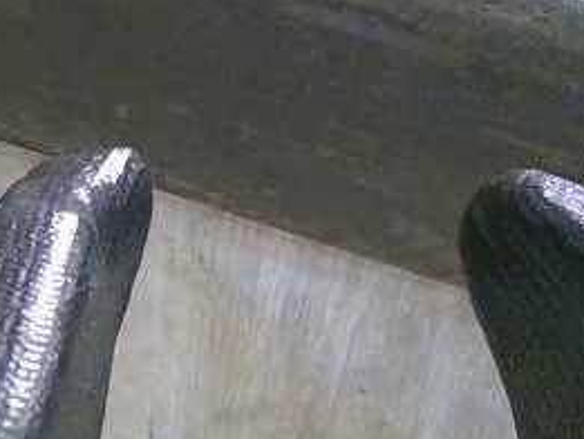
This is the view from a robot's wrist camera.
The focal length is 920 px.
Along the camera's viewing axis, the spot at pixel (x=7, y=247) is 7.3 centimetres out.
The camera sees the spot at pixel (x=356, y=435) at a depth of 30.0 centimetres.
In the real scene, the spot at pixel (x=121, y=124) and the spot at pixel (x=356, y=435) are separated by 13.5 centimetres, point to point.
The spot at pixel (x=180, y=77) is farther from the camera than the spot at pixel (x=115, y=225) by 12.0 centimetres.
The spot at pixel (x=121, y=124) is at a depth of 22.2 centimetres.
